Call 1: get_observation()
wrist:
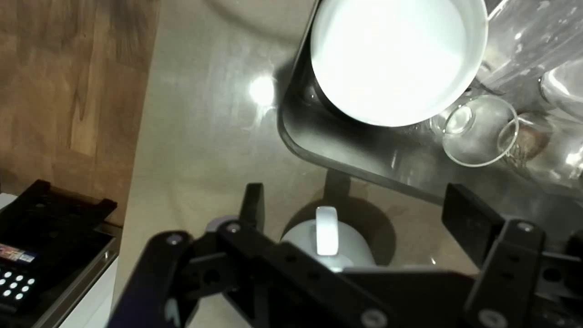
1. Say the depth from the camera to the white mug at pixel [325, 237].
Close to 20.9cm.
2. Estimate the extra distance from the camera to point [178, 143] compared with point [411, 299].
Depth difference is 16.7cm.
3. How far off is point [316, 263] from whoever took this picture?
Depth: 9.0cm.
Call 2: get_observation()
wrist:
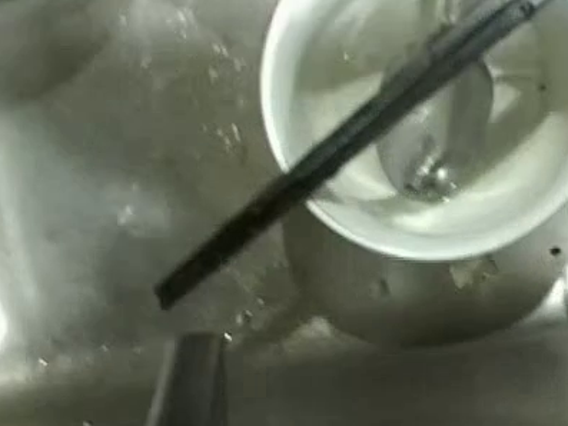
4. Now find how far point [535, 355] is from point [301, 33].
~14.3cm
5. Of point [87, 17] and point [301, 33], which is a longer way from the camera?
The more distant is point [87, 17].
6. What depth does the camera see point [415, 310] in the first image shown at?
Estimated at 8.2cm.
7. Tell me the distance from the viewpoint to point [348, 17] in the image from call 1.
Point [348, 17] in the image from call 1 sits about 31.7cm away.
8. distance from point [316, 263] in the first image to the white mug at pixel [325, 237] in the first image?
They're about 12.2cm apart.
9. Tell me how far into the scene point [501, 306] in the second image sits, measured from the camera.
The depth is 40.0cm.
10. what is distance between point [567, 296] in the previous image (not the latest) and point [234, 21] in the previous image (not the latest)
About 21.5cm.
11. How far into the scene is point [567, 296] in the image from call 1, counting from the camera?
That's 11.3cm.
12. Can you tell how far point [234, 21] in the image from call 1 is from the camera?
Depth: 21.5cm.
